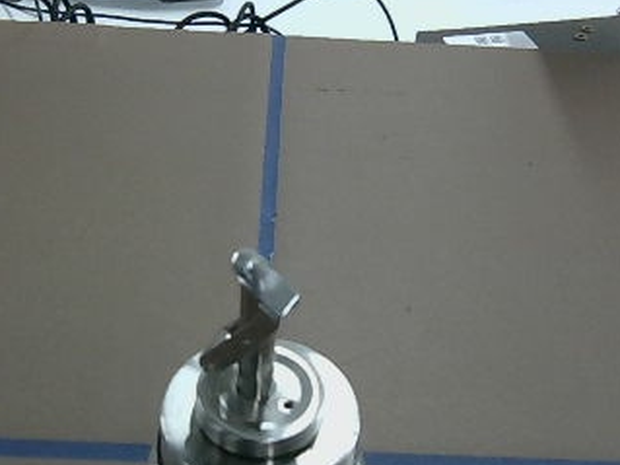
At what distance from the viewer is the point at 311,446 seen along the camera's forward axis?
0.229 metres

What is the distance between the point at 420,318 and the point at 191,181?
173 mm

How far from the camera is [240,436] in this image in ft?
0.729

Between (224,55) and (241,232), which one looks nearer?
(241,232)

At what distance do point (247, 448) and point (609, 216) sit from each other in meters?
0.408

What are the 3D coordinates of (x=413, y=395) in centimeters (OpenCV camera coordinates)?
(5.1, 8.2, 44.8)

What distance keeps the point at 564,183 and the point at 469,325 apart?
0.514 ft

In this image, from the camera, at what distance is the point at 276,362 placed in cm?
23.2

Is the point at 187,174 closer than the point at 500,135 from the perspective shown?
Yes

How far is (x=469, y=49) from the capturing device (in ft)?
2.362

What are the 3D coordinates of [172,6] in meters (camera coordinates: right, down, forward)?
(-0.145, -0.236, 0.945)

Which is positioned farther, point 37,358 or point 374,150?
point 374,150

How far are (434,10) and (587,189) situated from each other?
1.492 ft

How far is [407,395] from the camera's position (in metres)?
0.447

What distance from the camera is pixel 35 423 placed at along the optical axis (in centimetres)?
41.7

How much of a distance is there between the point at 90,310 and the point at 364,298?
14.9 centimetres

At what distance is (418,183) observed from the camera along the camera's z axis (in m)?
0.582

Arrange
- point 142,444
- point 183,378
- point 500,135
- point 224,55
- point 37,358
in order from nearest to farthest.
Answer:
point 183,378
point 142,444
point 37,358
point 500,135
point 224,55

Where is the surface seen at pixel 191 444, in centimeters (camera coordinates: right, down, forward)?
(-3.0, 5.4, 22.8)

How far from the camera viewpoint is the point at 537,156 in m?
0.614

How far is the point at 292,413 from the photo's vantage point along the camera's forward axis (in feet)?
0.744

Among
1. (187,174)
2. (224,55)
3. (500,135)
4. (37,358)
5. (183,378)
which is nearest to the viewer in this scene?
(183,378)

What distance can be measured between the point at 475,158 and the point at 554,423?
0.718ft
